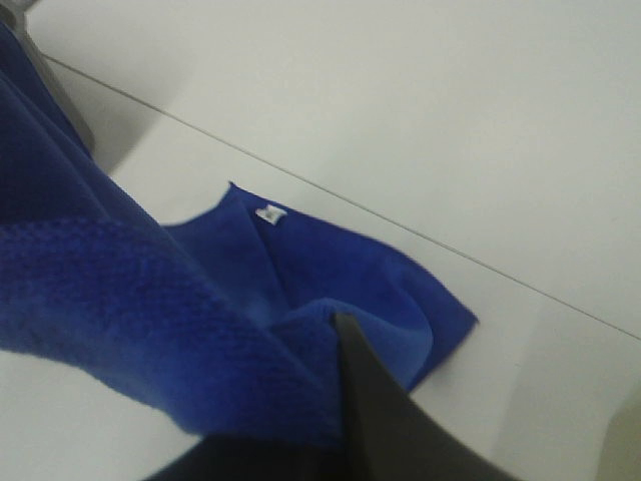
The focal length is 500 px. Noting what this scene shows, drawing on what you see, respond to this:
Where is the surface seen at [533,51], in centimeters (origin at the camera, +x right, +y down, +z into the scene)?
(28.8, -23.3, 68.6)

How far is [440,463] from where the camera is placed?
0.208 feet

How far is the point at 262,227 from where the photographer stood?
573mm

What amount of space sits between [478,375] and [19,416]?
46.2 centimetres

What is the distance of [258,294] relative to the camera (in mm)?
533

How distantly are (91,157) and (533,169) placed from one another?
0.54 m

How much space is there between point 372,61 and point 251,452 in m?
0.67

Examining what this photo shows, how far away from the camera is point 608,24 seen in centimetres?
70.3

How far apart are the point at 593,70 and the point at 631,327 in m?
0.34

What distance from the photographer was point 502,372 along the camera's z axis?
0.51 meters

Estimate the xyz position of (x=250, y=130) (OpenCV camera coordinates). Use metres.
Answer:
(-0.089, -0.118, 0.640)

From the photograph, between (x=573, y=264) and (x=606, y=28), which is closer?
(x=573, y=264)

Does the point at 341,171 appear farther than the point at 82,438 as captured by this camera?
Yes

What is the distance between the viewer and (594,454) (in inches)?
18.80

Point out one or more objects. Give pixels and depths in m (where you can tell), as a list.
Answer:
- towel [150, 300]
- small white tag [267, 214]: 0.580 m

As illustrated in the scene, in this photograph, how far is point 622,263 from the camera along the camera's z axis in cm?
55.8

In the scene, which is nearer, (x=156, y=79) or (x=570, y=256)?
(x=570, y=256)

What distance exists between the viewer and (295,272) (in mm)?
550
